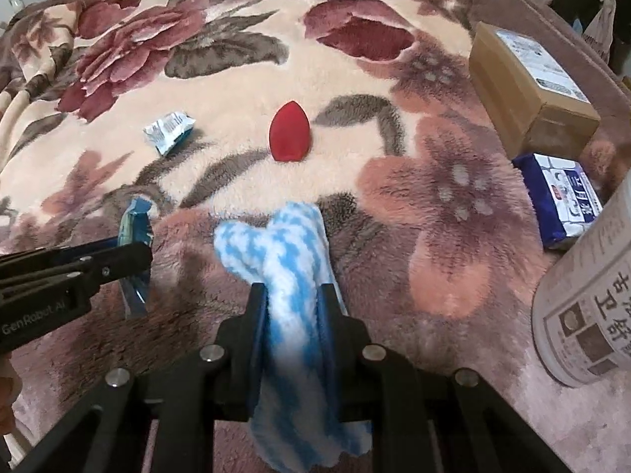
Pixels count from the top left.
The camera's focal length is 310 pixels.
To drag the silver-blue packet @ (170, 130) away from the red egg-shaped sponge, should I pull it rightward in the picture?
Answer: no
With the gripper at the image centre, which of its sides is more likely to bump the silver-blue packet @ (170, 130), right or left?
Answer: left
